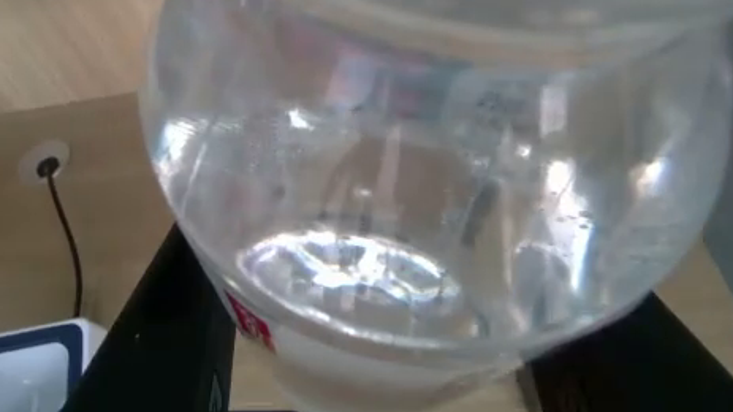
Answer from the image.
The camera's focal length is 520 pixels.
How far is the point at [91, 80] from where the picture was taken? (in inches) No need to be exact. 21
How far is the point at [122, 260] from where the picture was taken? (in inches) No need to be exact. 18
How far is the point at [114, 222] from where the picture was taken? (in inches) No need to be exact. 19
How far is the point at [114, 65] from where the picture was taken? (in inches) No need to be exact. 21
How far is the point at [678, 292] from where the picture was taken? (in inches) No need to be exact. 16
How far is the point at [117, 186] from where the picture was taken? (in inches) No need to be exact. 20
